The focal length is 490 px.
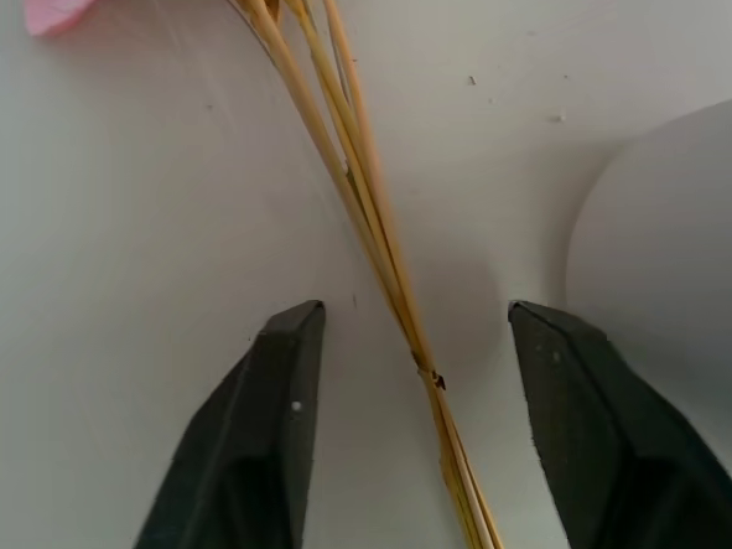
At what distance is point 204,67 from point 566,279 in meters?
0.096

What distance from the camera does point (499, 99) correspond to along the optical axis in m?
0.121

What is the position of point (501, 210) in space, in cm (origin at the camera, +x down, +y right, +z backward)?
(-1.6, 3.3, -11.8)

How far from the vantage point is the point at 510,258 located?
0.385ft

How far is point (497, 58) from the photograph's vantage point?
0.121 metres

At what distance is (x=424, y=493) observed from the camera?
0.366 feet

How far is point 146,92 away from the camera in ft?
0.352

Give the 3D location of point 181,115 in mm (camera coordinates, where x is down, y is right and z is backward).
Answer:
(-35, -41, -108)

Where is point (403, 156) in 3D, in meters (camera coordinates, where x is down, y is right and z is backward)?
(-0.027, 0.009, -0.114)

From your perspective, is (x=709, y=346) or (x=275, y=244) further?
(x=275, y=244)

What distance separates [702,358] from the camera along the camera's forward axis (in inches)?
2.92

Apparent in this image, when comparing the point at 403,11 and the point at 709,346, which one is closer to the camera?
the point at 709,346

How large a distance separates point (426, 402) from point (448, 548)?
0.036m

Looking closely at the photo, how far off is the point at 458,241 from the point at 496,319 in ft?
0.068

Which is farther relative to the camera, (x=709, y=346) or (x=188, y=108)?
(x=188, y=108)

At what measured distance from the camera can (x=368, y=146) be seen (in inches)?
4.23

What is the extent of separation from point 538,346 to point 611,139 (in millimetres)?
67

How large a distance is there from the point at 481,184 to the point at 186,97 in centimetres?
7.0

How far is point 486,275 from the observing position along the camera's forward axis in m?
0.116

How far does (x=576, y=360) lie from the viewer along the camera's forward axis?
7.3 cm
